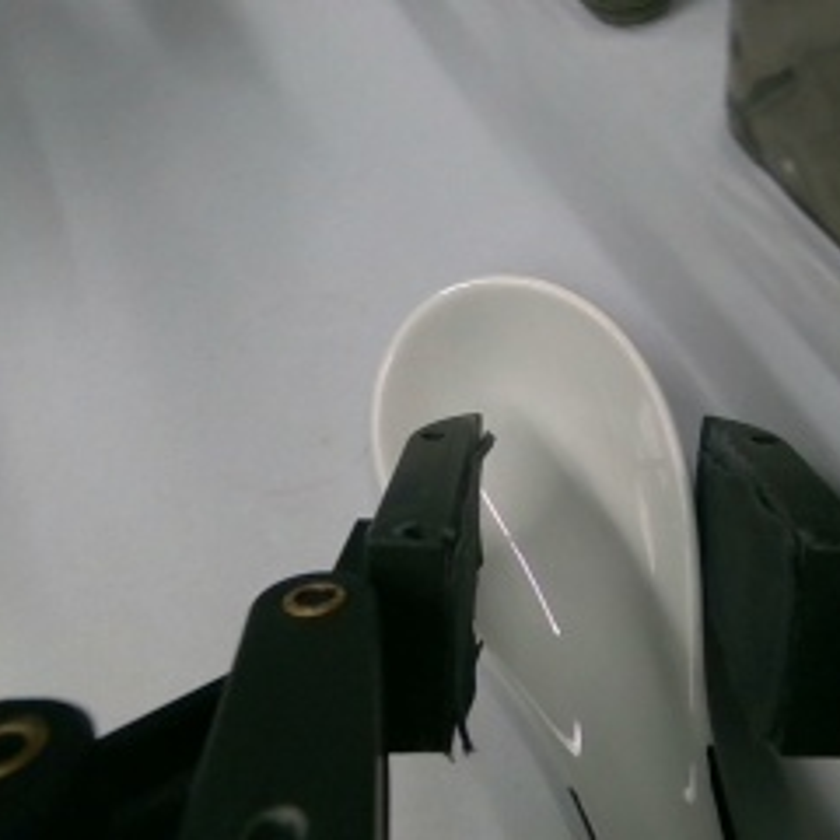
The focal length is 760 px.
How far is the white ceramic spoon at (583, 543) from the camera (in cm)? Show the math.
True size ≈ 7.5 cm
Endpoints: (441, 296), (705, 754)
Apparent size = √((705 − 441)² + (754 − 296)²) = 529 px
Depth = focal length × true size ÷ apparent size = 760 × 7.5 ÷ 529 = 10.8 cm
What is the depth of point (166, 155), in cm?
16.8
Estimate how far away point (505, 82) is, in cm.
15.3
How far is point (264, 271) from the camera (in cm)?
14.9
